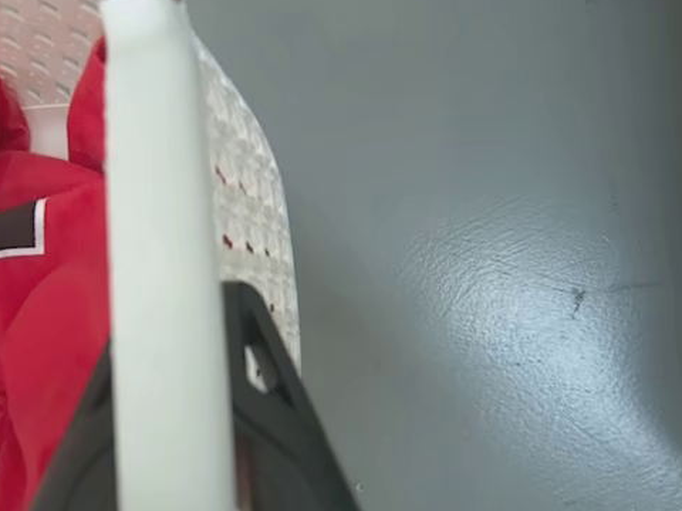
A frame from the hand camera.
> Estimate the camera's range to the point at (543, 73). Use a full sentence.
In camera coordinates, the point at (543, 73) has a depth of 23.7 centimeters.
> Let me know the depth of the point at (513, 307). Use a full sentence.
In camera coordinates, the point at (513, 307) has a depth of 24.1 centimeters.
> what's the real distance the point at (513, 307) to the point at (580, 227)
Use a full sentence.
The distance of the point at (513, 307) from the point at (580, 227) is about 3.1 centimeters.
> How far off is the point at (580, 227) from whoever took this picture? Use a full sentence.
The z-distance from the camera to the point at (580, 227) is 23.6 centimeters.
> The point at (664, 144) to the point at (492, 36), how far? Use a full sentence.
The point at (492, 36) lies at a distance from the point at (664, 144) of about 6.1 centimeters.
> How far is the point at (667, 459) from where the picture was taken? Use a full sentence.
The point at (667, 459) has a depth from the camera of 24.3 centimeters.
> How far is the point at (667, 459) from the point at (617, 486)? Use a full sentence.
A straight line from the point at (667, 459) to the point at (617, 486) would be 1.7 centimeters long.
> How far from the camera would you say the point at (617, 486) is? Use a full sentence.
The distance between the camera and the point at (617, 486) comes out to 24.1 centimeters.
